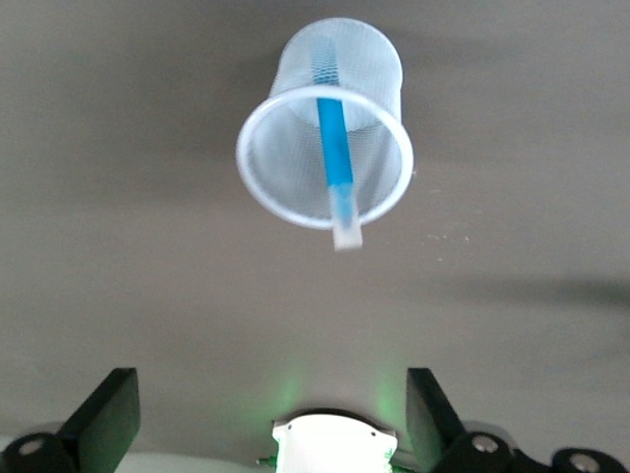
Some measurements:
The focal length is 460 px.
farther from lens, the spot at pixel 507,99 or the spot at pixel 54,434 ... the spot at pixel 507,99
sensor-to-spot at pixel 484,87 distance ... 30.4 centimeters
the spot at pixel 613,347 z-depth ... 49.2 centimeters
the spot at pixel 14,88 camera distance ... 34.0 centimeters
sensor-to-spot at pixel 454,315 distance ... 48.2 centimeters
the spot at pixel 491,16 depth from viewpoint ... 27.2 centimeters
